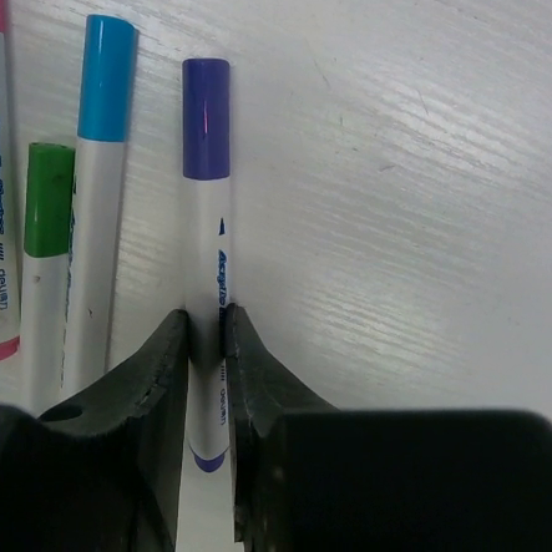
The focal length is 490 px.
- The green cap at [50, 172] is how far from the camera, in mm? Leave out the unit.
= 132
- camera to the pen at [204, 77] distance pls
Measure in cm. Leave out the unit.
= 12.4
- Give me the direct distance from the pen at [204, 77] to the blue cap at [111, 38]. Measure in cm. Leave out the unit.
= 2.5
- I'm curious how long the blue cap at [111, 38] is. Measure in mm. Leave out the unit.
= 30
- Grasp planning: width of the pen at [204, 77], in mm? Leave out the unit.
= 13
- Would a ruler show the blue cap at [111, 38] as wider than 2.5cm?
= No
